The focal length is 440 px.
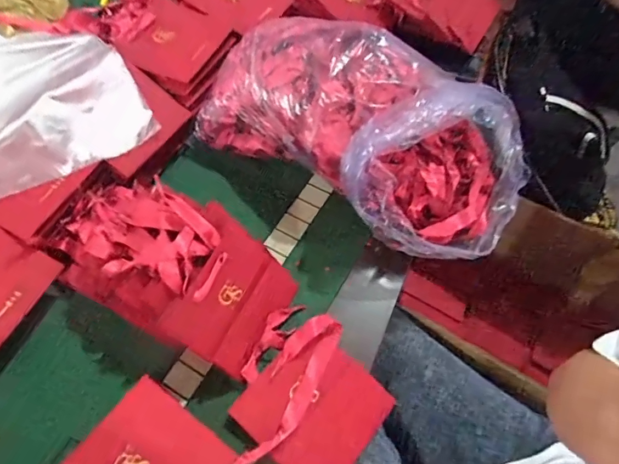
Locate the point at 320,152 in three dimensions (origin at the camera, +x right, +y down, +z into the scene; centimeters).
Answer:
(1.4, -10.3, 56.2)

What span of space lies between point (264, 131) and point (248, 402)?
14.09 inches

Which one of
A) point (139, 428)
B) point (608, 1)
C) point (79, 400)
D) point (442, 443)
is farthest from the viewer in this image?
point (608, 1)

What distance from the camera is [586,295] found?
0.856 metres

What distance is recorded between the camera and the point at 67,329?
537mm

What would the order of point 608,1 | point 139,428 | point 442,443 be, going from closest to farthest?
point 139,428
point 442,443
point 608,1

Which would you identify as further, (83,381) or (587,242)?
(587,242)

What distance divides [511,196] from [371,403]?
33.8 centimetres

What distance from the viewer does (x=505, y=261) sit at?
0.856 m

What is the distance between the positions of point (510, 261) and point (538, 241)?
64 mm

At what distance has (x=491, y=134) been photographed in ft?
1.906

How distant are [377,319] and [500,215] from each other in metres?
0.228

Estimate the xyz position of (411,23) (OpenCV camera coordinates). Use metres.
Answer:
(0.187, -0.382, 0.797)

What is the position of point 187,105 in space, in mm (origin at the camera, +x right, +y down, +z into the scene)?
(-180, -187, 639)

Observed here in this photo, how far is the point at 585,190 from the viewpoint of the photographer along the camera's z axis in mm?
911

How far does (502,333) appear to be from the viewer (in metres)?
0.914

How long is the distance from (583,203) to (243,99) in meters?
0.750

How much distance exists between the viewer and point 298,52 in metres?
0.570

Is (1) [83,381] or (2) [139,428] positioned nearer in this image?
(2) [139,428]

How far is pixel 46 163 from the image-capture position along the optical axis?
54.8 centimetres

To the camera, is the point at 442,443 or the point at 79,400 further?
the point at 442,443

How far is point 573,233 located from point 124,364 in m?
0.767

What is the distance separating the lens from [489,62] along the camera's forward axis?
817 millimetres
